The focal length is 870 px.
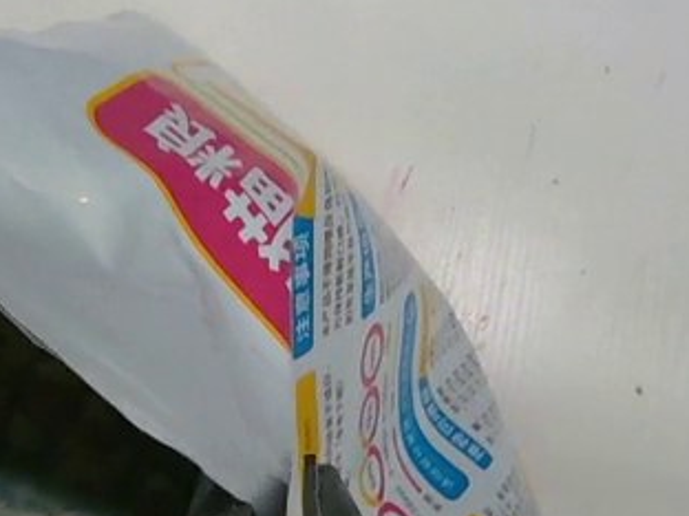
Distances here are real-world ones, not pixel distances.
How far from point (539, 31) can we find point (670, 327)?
16.0 centimetres

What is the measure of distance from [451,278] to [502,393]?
0.06 m

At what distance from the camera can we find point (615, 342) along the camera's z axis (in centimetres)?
43.6

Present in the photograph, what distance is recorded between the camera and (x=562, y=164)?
1.444 ft

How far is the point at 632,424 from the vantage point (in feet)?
1.42

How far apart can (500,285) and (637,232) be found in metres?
0.07

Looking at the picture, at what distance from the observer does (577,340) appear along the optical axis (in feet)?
1.42

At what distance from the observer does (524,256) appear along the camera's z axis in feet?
1.42

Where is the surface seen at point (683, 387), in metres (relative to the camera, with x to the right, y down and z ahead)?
(0.172, 0.066, 0.438)

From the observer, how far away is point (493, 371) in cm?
42.7

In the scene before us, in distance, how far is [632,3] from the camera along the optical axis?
1.480 feet

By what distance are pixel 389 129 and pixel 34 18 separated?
174 mm

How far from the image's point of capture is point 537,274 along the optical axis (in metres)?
0.43

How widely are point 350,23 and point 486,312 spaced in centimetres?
15.4

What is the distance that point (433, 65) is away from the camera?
1.431 feet

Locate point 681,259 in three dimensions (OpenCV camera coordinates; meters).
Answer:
(0.169, 0.001, 0.443)

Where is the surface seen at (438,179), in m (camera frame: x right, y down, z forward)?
(0.045, -0.037, 0.432)
